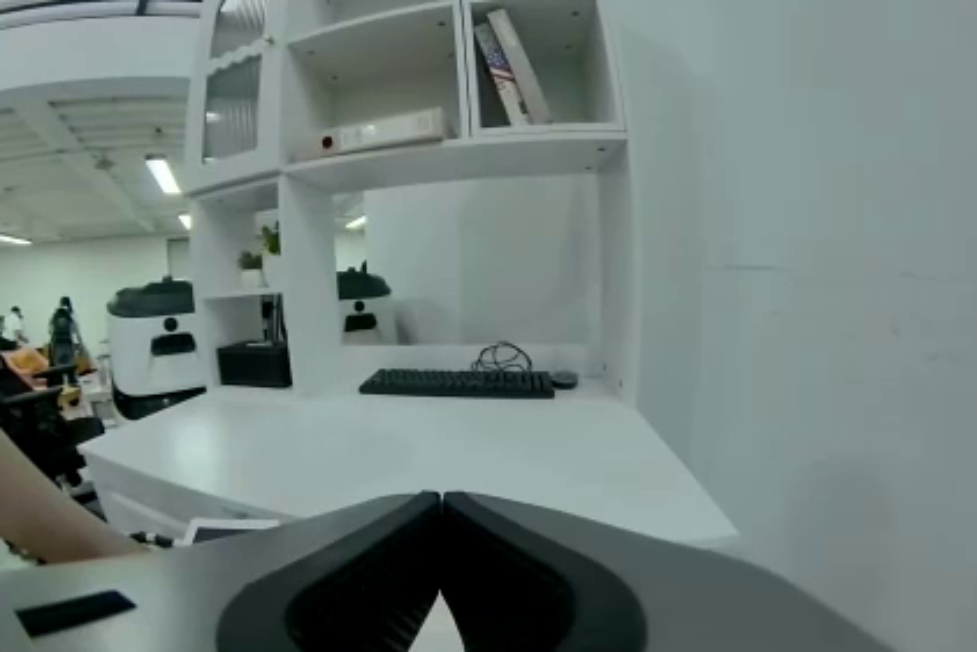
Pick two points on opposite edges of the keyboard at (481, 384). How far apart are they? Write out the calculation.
Real span ~ 41.4 cm
Endpoints: (365, 382), (553, 386)
Apparent span = sqrt((553 - 365)**2 + (386 - 382)**2) = 188 px
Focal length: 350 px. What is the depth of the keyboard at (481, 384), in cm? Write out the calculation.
Depth = focal length * real span / apparent span = 350 * 41.4 / 188 = 77.1 cm
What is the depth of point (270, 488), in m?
0.390
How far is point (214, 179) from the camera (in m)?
0.677
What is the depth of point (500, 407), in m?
0.657
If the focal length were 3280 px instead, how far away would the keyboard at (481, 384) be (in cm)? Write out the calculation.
Depth = focal length * real span / apparent span = 3280 * 41.4 / 188 = 722.3 cm
